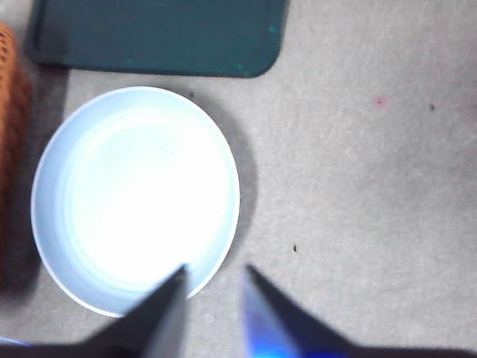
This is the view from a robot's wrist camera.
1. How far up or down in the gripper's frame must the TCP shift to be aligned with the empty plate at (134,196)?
down 2.0 inches
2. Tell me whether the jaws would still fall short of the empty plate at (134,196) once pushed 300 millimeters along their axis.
no
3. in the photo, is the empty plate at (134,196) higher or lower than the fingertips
higher
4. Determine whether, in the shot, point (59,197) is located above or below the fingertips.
above
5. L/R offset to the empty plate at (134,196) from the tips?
left 3.0 inches
